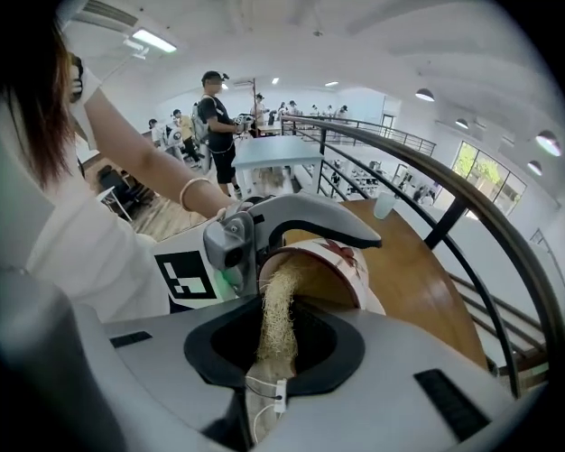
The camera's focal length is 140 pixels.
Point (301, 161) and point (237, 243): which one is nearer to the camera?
Point (237, 243).
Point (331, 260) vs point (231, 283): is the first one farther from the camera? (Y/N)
N.
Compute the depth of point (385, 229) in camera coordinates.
48.6 centimeters.
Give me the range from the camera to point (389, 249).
41.7 centimeters.
